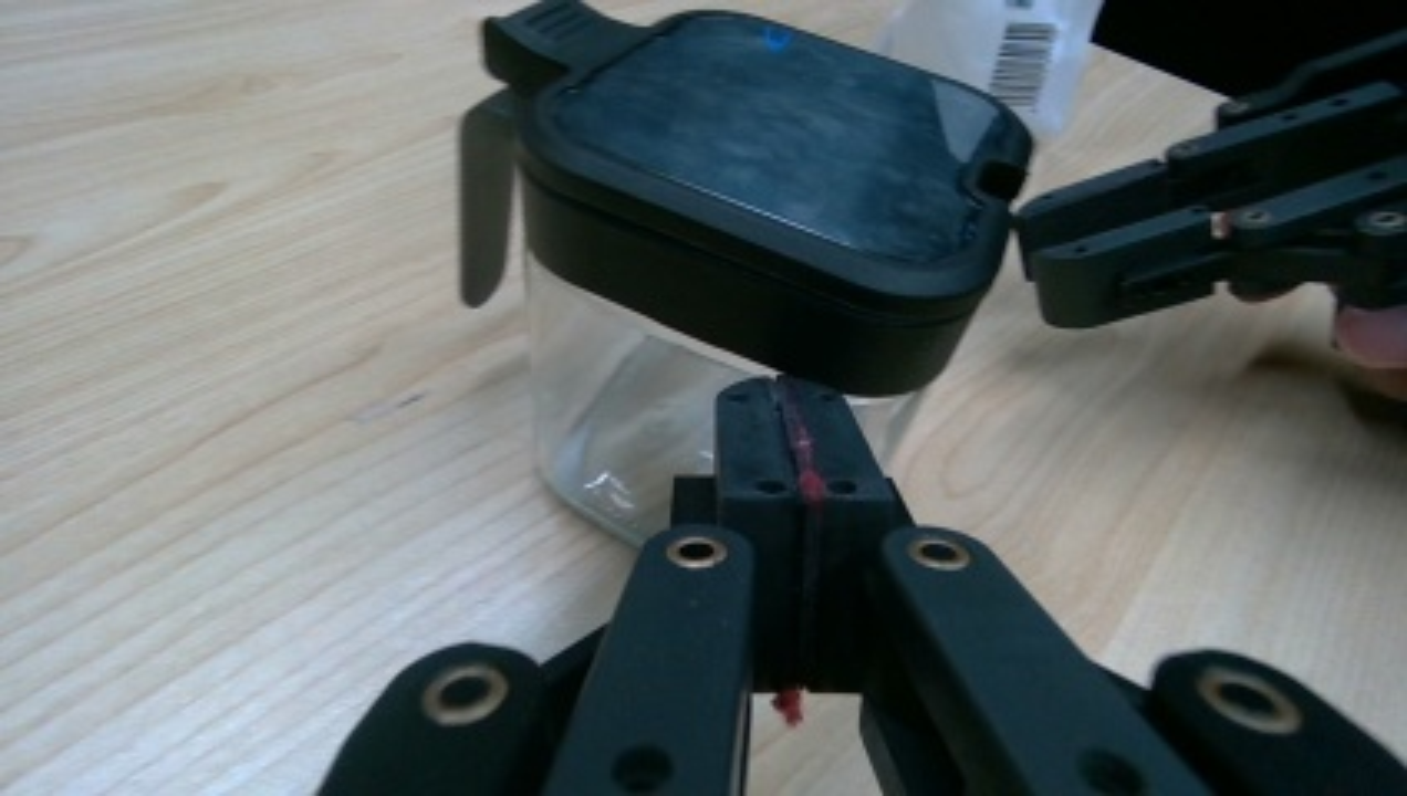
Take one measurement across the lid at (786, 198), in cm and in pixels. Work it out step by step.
True span: about 7.6 cm
Endpoints: (517, 113), (997, 266)
Span in the image = sqrt((997 - 517)^2 + (266 - 113)^2) = 504 px
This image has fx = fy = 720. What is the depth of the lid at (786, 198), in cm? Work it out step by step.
Distance from the camera = focal length * true span / span in the image = 720 * 7.6 / 504 = 10.9 cm
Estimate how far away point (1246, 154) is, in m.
0.180
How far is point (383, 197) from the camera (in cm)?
23.2
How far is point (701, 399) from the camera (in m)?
0.112
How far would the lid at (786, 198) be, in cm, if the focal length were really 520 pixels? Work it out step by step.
Distance from the camera = focal length * true span / span in the image = 520 * 7.6 / 504 = 7.8 cm
